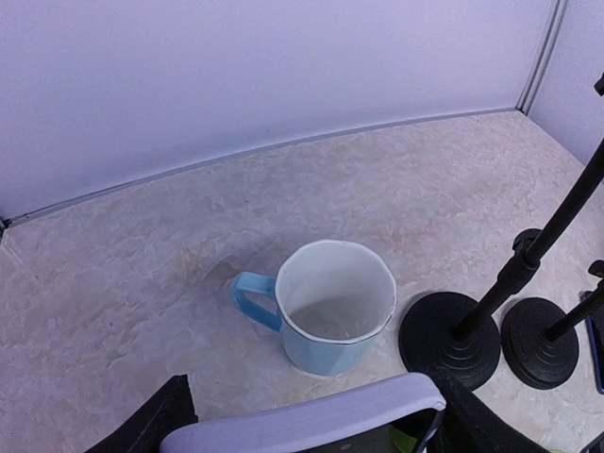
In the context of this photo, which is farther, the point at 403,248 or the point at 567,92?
the point at 567,92

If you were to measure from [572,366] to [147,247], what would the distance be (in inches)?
20.35

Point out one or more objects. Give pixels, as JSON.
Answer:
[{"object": "phone", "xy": [598, 346]}]

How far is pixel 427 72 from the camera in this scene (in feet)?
1.804

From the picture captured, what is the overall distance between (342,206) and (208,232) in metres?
0.172

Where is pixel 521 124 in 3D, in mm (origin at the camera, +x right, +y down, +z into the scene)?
(511, -241, 640)

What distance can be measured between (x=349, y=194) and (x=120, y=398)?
36.5cm

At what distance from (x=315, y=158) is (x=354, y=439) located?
0.457m

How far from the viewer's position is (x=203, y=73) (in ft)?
1.336

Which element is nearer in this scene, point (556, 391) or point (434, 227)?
point (556, 391)

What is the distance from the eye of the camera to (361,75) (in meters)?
0.508

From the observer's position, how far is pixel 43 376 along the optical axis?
0.253m

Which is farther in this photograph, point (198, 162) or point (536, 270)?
point (198, 162)

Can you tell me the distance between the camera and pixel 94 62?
32.8 cm

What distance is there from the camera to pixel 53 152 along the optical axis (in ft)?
1.252

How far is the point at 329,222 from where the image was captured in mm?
410

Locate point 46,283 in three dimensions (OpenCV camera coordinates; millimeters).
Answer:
(-320, 71, 327)

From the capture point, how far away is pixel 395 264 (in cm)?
37.1
